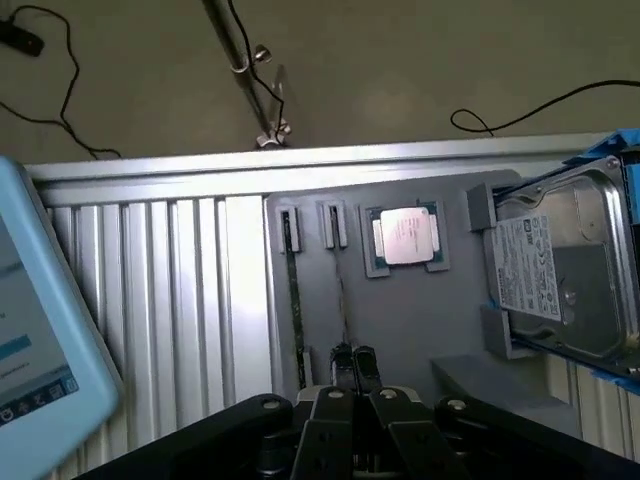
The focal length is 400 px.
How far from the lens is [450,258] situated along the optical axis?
0.313 meters

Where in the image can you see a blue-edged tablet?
[40, 330]

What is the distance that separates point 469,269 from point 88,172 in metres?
0.317

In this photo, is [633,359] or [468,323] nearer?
[633,359]

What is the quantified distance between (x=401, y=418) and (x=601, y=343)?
0.481 ft

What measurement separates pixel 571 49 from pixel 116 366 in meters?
1.507

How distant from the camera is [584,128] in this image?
121.2cm

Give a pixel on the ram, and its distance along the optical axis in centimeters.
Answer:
[292,300], 30.9 centimeters

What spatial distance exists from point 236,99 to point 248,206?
998 millimetres

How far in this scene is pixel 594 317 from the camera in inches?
7.36

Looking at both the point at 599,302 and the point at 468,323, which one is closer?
the point at 599,302

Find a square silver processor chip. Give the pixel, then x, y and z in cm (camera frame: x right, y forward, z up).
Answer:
(408, 237), at (6.8, 30.1, 0.5)

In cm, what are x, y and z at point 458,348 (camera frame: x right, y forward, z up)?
(10.9, 30.8, -8.2)

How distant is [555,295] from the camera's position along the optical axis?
217 mm

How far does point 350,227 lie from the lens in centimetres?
31.4

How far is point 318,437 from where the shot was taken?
8.2 cm

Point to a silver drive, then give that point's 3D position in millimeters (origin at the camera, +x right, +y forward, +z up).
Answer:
(561,271), at (130, 209, -14)

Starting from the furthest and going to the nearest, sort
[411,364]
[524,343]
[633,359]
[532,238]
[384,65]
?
1. [384,65]
2. [411,364]
3. [524,343]
4. [532,238]
5. [633,359]

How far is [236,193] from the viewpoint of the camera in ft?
1.055

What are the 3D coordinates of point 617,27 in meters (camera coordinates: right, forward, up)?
(0.944, 1.235, 0.687)

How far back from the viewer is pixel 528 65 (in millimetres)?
1226
